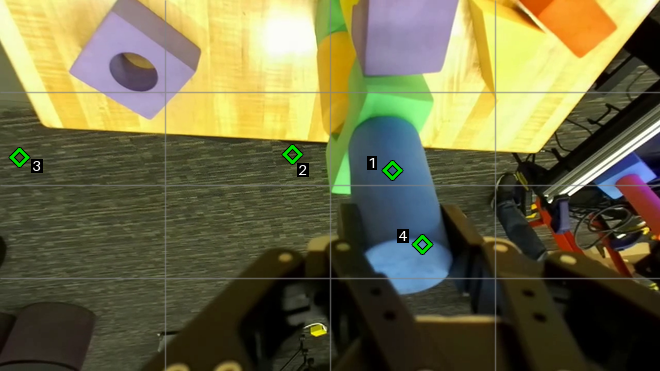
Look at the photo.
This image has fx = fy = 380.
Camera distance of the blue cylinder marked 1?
0.17m or so.
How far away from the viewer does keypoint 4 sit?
Somewhere near 0.14m.
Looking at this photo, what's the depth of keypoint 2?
Maybe 2.01m.
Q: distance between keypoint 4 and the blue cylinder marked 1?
Roughly 0.04m in a straight line.
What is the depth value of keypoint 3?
Its depth is about 1.92m.
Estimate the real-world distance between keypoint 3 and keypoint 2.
Somewhere around 1.38m.
